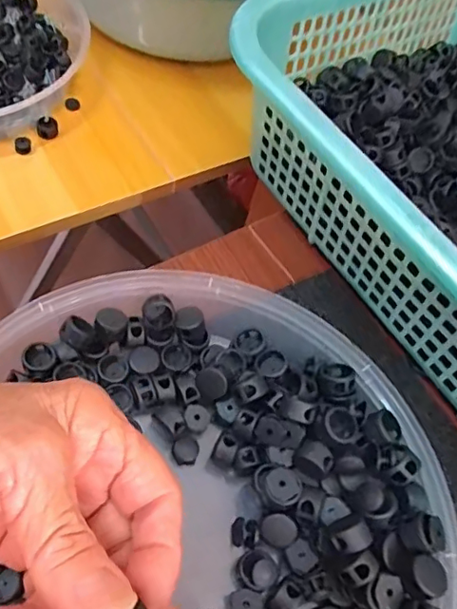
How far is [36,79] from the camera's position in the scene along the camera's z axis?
0.46 m

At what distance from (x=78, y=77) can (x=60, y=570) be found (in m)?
0.42

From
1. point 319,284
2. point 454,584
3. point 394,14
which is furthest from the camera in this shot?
point 394,14

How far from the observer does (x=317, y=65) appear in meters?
0.41

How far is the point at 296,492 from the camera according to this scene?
9.45 inches

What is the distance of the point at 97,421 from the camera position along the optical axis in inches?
7.11

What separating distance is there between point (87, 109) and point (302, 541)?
387 mm

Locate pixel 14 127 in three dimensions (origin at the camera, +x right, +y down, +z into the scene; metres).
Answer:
(-0.175, -0.143, 0.433)

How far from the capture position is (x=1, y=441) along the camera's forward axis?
0.15 m

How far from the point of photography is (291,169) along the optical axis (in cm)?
35.6

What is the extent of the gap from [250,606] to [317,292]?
0.19 meters

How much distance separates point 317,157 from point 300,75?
111mm

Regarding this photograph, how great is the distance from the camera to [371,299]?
347mm

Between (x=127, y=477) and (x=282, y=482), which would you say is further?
(x=282, y=482)

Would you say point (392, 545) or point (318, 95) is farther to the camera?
point (318, 95)

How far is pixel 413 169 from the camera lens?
15.21 inches

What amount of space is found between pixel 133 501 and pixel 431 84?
38.0 centimetres

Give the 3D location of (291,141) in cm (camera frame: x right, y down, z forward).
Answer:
(3.5, -9.6, 34.0)

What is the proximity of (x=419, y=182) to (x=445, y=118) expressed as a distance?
81 millimetres

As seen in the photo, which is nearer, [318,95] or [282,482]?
[282,482]

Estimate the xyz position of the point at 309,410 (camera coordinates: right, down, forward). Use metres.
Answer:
(0.036, 0.049, 0.255)

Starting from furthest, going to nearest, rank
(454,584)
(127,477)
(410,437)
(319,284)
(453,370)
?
(319,284), (453,370), (410,437), (454,584), (127,477)

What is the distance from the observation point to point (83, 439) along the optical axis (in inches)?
6.96
